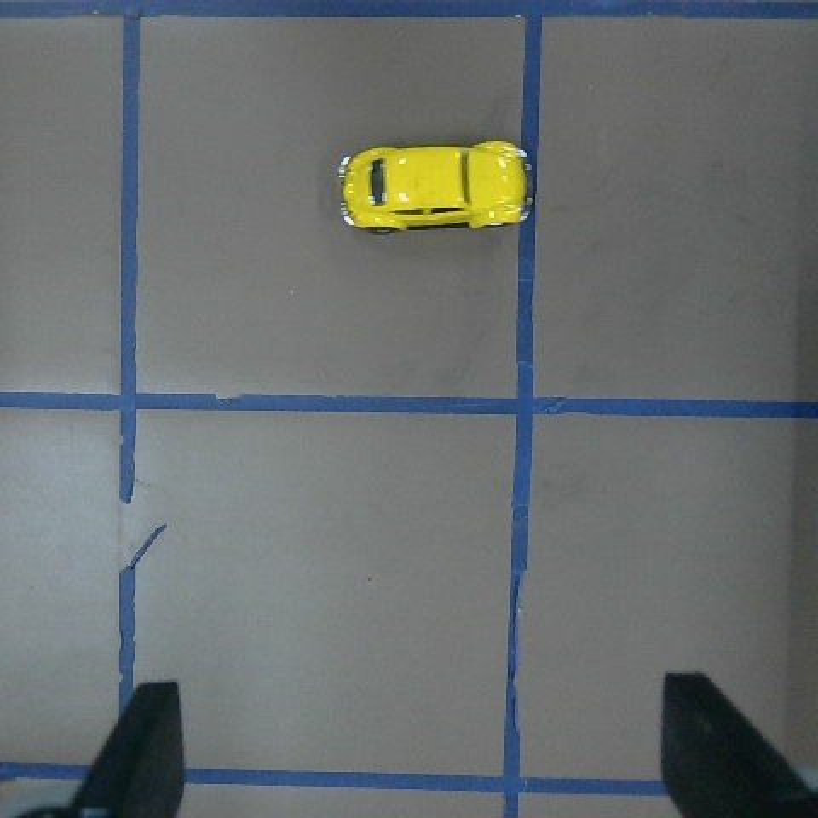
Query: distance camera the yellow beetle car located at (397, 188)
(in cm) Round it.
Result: 46 cm.
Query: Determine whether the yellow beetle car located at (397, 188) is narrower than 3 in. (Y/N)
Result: Y.
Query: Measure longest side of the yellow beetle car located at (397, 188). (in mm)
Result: 112 mm.
